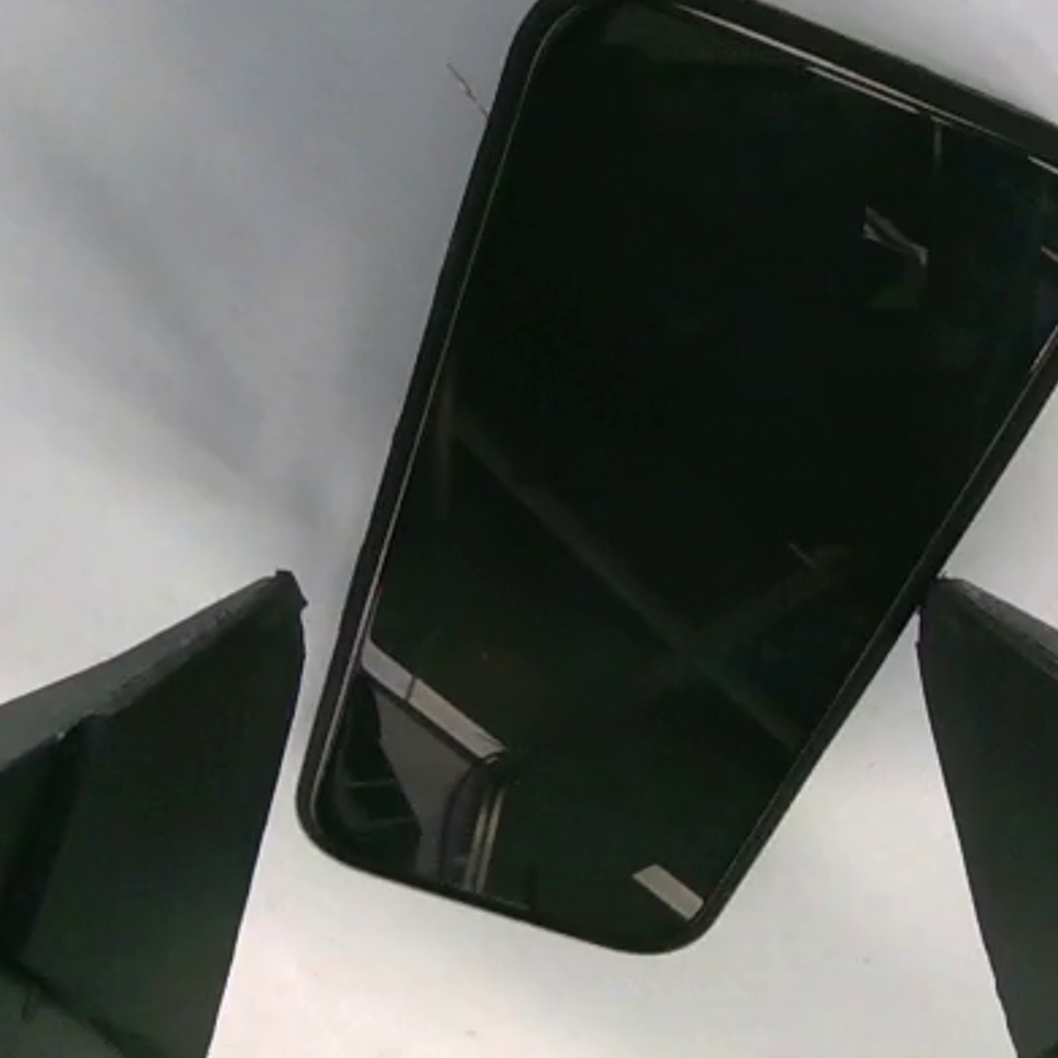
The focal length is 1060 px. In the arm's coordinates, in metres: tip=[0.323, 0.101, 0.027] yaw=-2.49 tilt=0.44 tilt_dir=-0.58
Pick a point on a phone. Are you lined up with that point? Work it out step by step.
Phone: at (729, 453)
Going straight down, the gripper lands at: (617, 582)
Offset right in the picture ≈ 0.015 m
Offset up in the picture ≈ 0.021 m
Picture right, in the arm's axes = (cos(yaw), sin(yaw)) = (cos(-2.49), sin(-2.49)) = (-0.795, -0.606)
Picture up, in the arm's axes = (-sin(yaw), cos(yaw)) = (0.606, -0.795)
Move = offset right × picture right + offset up × picture up = 0.015 × (-0.795, -0.606) + 0.021 × (0.606, -0.795) = (0.001, -0.026) m
Target = tip + move = (0.323, 0.101) + (0.001, -0.026) = (0.324, 0.075) m
Distance to move = √(0.001² + (-0.026)²) = 0.026 m
Lined up (within 0.02 m)? 0.026 ≥ 0.02, so no
